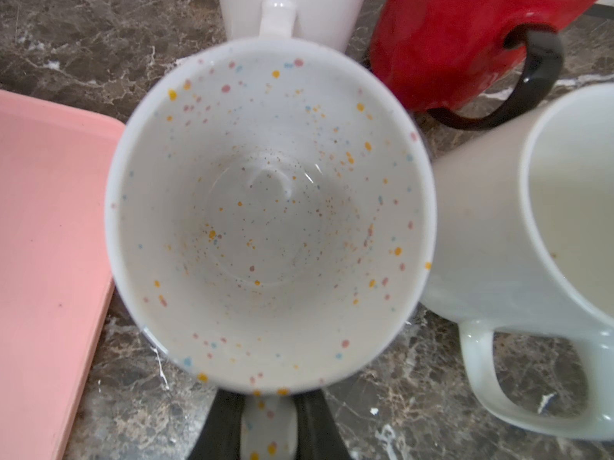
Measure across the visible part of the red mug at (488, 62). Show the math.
Physical span ≈ 9.9 cm
Edge pixels: (370, 62), (563, 62)
Apparent span = 563 − 370 = 193 px
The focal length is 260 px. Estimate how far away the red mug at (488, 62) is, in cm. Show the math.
Distance = focal length × physical span ÷ apparent span = 260 × 9.9 ÷ 193 = 13.3 cm
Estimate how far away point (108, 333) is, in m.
0.157
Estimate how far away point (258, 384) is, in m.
0.068
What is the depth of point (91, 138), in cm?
17.4
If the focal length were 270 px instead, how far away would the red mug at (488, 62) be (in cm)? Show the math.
Distance = focal length × physical span ÷ apparent span = 270 × 9.9 ÷ 193 = 13.8 cm
